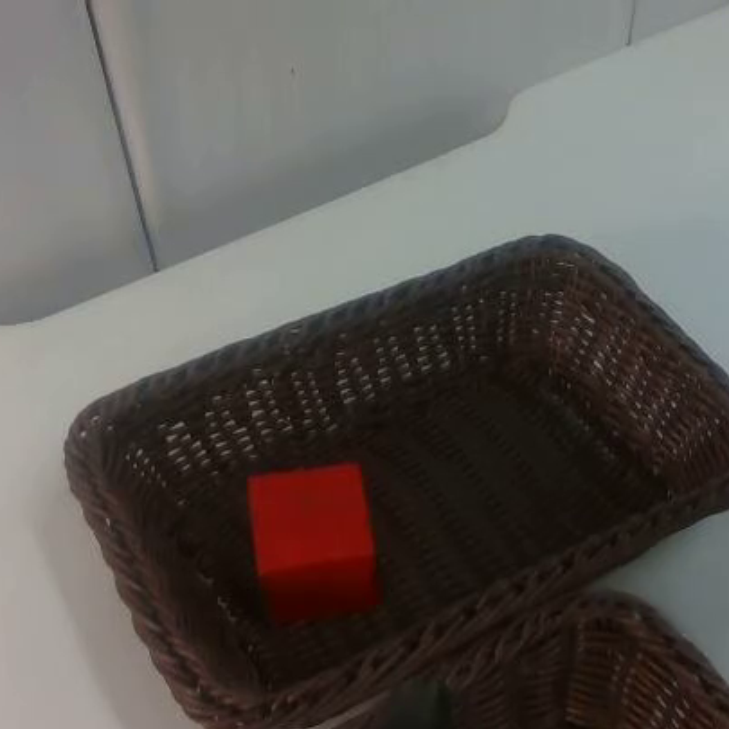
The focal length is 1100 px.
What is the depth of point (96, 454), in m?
0.49
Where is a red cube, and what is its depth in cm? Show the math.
Location: (315, 557)
Edge pixels: (303, 471), (323, 617)
Apparent size = sqrt((323 - 303)^2 + (617 - 471)^2) = 147 px
Actual size: about 6.7 cm
Depth = focal length * actual size / apparent size = 1100 * 6.7 / 147 = 50.1 cm
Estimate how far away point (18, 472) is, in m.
0.57
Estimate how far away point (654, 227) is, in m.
0.71
